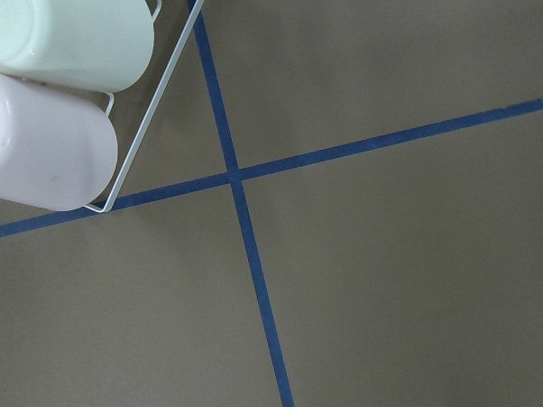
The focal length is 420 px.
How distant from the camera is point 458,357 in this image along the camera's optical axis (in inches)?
14.14

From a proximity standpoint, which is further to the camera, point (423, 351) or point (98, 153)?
point (423, 351)

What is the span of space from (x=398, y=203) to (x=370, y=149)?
0.169ft

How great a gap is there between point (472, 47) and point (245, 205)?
0.758 feet

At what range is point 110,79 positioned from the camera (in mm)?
254

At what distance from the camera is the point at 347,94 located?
35.2 cm

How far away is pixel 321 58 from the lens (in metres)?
0.35

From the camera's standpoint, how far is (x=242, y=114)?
351 millimetres

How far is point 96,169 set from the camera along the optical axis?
0.828ft

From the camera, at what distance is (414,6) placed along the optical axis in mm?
350

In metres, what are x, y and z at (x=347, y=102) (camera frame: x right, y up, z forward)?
(0.064, 0.085, 0.352)

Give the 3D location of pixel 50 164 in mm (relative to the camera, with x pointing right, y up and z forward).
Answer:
(-117, 20, 220)

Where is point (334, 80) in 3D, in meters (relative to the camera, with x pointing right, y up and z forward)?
(0.052, 0.103, 0.351)

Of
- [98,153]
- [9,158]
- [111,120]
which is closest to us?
[9,158]

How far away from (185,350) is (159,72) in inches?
9.25

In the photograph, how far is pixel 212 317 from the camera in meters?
0.36

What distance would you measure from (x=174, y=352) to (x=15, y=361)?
13.6 centimetres

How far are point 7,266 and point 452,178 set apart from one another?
38.3 centimetres

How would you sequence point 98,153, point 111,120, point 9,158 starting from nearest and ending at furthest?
point 9,158
point 98,153
point 111,120

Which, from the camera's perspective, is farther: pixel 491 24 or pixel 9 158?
pixel 491 24

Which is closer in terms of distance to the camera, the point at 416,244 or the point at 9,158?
the point at 9,158

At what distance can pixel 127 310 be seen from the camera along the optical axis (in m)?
0.35

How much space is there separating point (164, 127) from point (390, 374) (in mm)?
284
